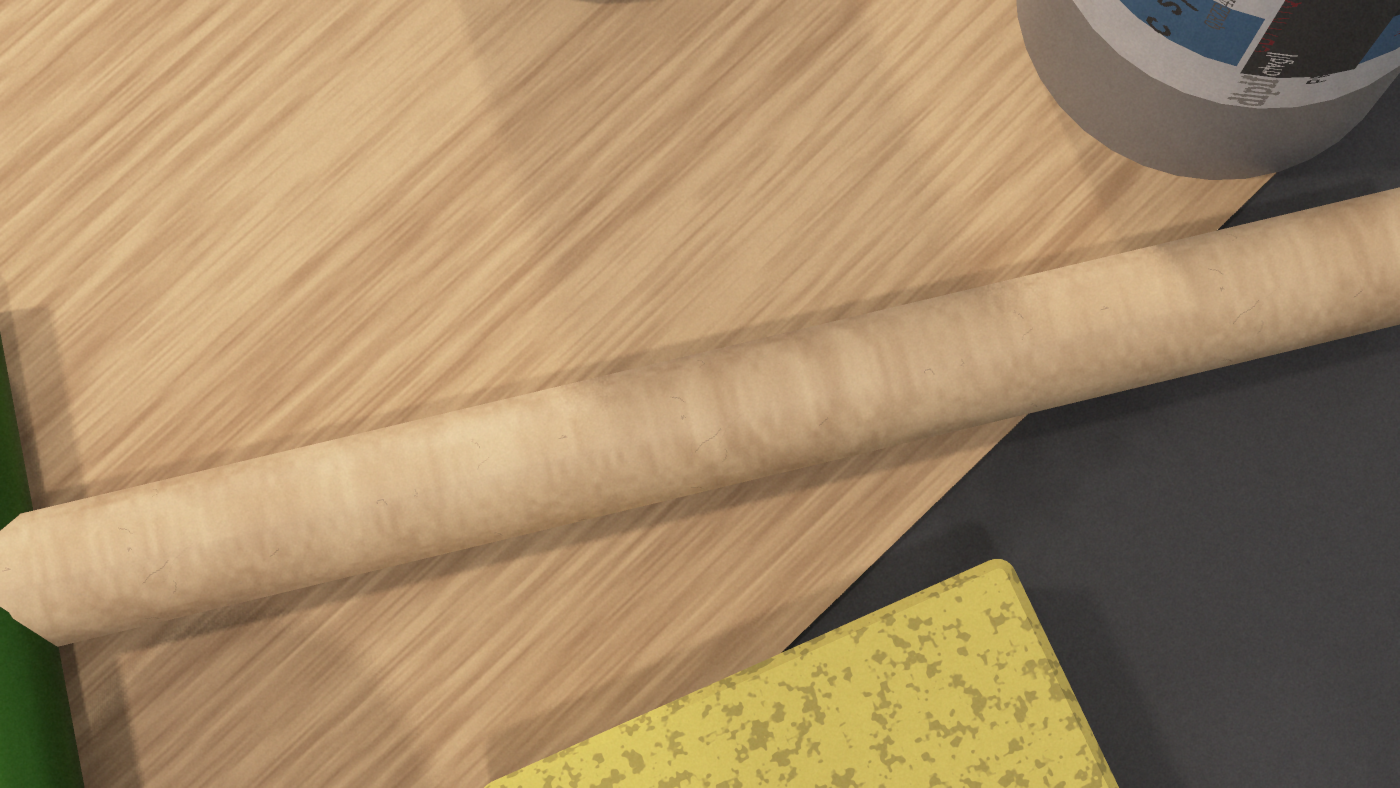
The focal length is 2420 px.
lens-to-point (24, 762) distance (mm) ... 412
lens-to-point (679, 418) distance (mm) ... 426
lens-to-point (1222, 6) distance (mm) ... 388
lens-to-point (829, 424) distance (mm) ... 428
lens-to-point (993, 571) distance (mm) ... 412
lens-to-point (928, 683) distance (mm) ... 408
